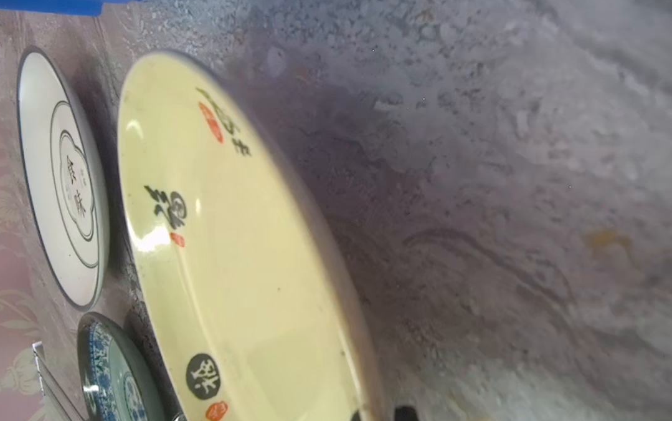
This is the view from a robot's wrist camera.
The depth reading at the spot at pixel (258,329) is 158 mm.
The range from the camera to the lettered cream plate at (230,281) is 164 mm.
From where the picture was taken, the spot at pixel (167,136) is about 148 mm away.
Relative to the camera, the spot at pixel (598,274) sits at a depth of 88 mm.
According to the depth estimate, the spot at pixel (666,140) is 74 mm from the camera.
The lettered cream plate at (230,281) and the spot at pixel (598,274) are 123 mm apart.
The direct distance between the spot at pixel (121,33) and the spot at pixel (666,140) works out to 263 mm.
